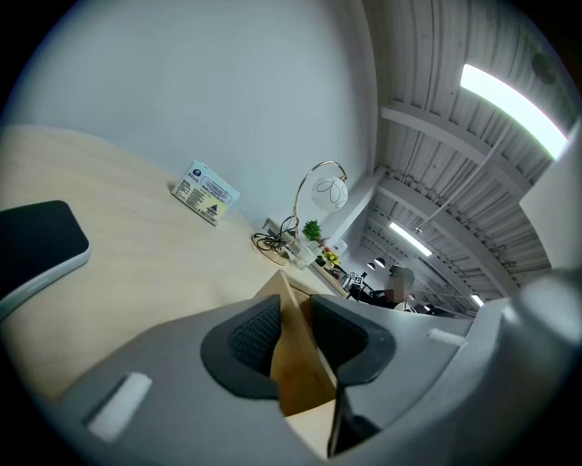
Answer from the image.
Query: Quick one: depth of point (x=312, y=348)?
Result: 8.5 cm.
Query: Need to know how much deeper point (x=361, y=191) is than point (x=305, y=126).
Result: 157.2 cm.
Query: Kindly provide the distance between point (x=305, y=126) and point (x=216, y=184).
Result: 113.0 cm.
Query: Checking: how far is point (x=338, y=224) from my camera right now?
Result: 258.1 cm.
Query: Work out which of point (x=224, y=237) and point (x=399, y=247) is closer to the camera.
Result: Point (x=224, y=237).
